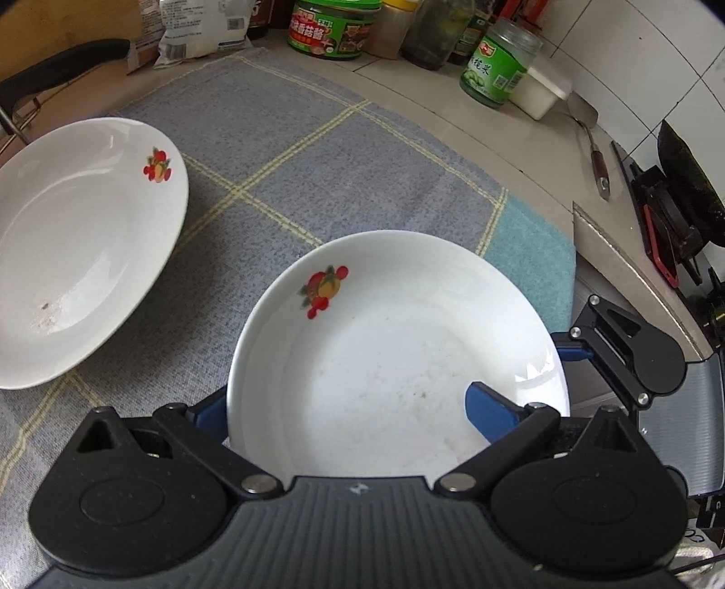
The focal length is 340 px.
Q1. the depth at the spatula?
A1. Approximately 42.7 cm

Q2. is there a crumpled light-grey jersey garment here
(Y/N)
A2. N

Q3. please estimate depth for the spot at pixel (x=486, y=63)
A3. Approximately 31.8 cm

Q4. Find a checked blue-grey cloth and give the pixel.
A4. (x=290, y=190)

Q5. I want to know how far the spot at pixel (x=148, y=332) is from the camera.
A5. Approximately 14.5 cm

